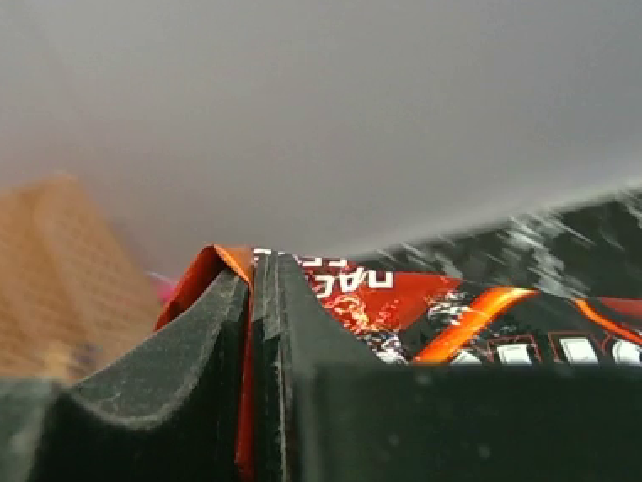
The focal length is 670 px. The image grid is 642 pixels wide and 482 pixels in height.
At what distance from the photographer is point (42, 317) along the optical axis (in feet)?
2.560

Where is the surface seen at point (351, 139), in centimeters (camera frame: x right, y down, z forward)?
(3.6, -12.4, 80.2)

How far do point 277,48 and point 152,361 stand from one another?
0.685 metres

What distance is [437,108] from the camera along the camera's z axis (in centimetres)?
77.3

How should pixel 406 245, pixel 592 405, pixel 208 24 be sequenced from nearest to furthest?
1. pixel 592 405
2. pixel 208 24
3. pixel 406 245

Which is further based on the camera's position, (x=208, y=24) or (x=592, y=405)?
(x=208, y=24)

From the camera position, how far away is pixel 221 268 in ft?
0.431

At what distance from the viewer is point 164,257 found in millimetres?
936

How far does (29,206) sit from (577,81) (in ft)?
2.128

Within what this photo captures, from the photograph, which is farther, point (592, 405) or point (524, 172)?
point (524, 172)

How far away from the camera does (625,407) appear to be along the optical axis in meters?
0.034

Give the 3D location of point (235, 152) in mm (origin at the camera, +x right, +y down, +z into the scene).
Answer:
(-108, -111, 819)

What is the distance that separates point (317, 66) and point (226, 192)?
0.703ft

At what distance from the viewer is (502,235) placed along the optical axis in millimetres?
815

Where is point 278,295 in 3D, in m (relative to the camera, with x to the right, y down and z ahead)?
(-0.007, 0.009, 0.113)

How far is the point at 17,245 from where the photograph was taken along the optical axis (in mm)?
759

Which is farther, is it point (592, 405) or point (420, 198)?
point (420, 198)

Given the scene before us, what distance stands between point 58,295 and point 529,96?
614mm

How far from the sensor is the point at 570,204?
0.814 metres

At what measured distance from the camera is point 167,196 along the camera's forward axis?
0.866 m

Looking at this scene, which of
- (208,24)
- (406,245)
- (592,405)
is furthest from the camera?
(406,245)

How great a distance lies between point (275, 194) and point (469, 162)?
247mm

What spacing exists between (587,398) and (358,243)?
2.854 ft
